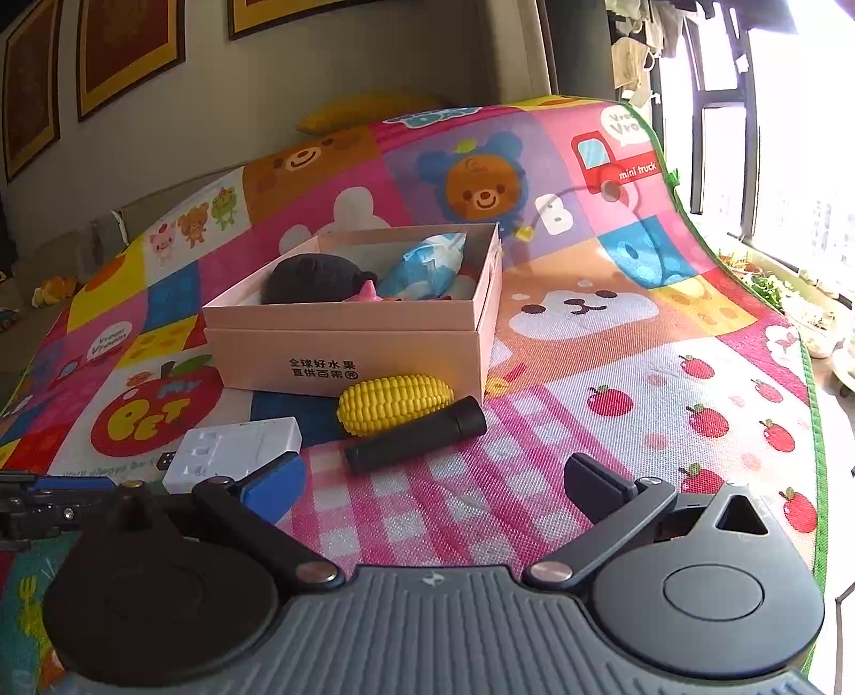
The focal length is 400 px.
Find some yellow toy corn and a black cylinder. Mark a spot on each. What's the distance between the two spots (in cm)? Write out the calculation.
Yellow toy corn: at (372, 406), depth ≈ 21.3 cm
Black cylinder: at (461, 421), depth ≈ 20.4 cm
Difference in the image plane ≈ 4.8 cm
Depth difference = 21.3 - 20.4 = 0.9 cm
Total distance = sqrt(difference in the image plane^2 + depth difference^2) = sqrt(4.8^2 + 0.9^2) = 4.9 cm
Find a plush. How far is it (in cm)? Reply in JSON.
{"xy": [304, 278], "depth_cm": 29.7}
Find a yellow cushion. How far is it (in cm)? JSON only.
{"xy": [346, 112], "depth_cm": 89.5}
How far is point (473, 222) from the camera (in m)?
0.43
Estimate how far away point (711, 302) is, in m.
0.36
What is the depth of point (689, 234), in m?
0.42
